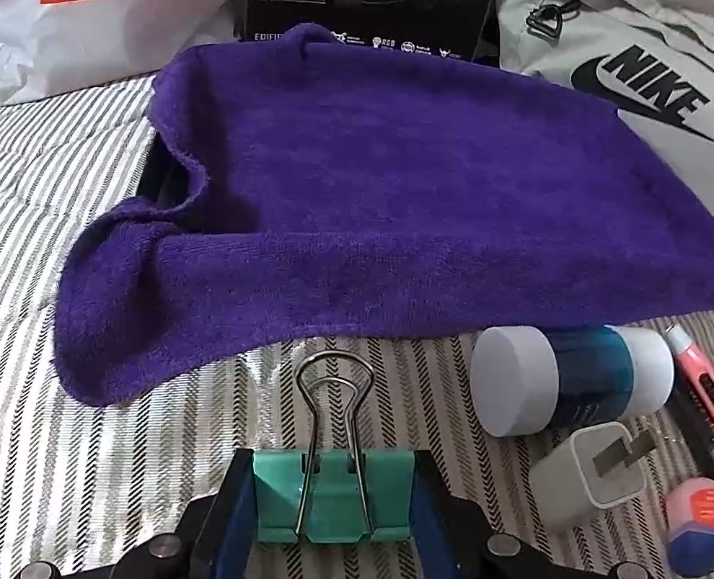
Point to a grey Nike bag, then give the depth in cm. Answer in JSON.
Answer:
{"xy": [664, 95], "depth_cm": 28.3}

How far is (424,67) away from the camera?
0.946ft

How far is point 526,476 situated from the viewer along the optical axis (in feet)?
0.431

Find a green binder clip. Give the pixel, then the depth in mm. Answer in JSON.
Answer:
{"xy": [336, 498], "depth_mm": 101}

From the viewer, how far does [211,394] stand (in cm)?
13.3

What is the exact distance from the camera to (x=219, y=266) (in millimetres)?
127

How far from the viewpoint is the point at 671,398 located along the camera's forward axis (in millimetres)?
158

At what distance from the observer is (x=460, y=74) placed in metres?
0.295

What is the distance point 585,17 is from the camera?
0.310 m

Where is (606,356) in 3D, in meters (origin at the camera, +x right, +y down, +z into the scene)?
(0.083, 0.020, 0.128)

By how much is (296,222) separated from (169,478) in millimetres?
116

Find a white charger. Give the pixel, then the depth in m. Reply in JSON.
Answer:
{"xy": [592, 477], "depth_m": 0.106}

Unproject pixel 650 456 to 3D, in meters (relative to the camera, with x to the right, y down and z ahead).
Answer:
(0.122, 0.063, 0.142)

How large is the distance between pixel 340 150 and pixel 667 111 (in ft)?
0.953

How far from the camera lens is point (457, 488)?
4.92 inches

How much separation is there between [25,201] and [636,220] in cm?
37.0

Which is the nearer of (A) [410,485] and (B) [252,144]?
(A) [410,485]

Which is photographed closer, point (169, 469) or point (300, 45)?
point (169, 469)

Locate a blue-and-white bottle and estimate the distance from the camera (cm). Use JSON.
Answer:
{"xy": [570, 376], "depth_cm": 12.2}

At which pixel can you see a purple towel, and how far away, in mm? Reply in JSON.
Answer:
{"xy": [397, 203], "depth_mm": 208}

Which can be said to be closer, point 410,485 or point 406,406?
point 410,485

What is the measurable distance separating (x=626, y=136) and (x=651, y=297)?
18.7cm
